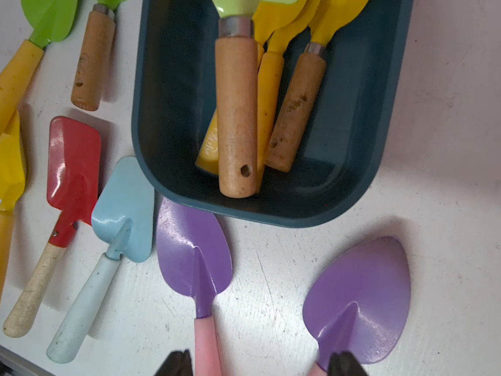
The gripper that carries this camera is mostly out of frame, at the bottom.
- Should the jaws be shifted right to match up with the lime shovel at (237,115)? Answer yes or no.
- No
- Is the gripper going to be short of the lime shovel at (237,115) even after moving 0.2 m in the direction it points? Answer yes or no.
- No
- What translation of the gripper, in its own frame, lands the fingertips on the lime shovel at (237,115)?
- 0.020 m to the left; 0.053 m up; 0.122 m forward
